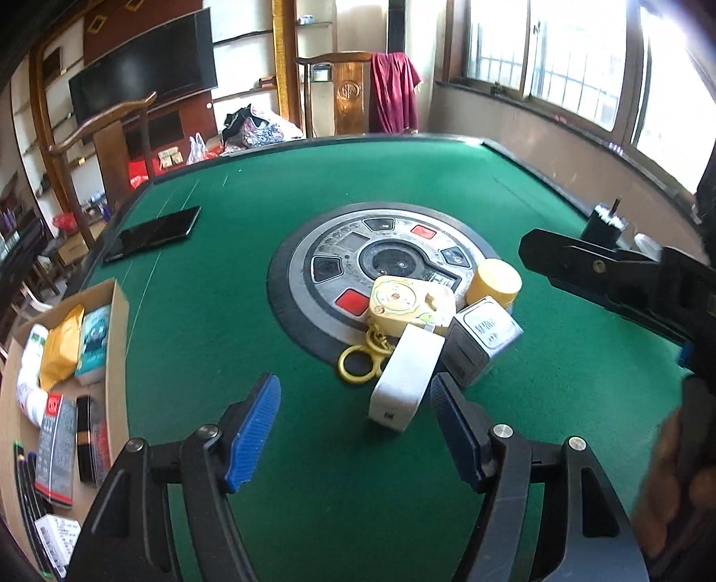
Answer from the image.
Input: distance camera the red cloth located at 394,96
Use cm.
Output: Somewhere near 89.8 cm.
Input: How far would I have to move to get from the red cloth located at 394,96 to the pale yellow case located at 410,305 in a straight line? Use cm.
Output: 111.3 cm or so.
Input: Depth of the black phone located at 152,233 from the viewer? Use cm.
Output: Estimated at 29.1 cm.
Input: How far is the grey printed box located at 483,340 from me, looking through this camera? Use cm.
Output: Estimated at 14.1 cm.
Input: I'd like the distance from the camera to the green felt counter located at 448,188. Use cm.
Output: It's 36.5 cm away.
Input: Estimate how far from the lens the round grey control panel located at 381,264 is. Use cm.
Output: The camera is 25.0 cm from the round grey control panel located at 381,264.
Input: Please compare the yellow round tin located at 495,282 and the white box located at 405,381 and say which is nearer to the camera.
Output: The white box, it seems.
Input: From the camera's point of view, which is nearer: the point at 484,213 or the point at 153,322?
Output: The point at 153,322 is nearer the lens.
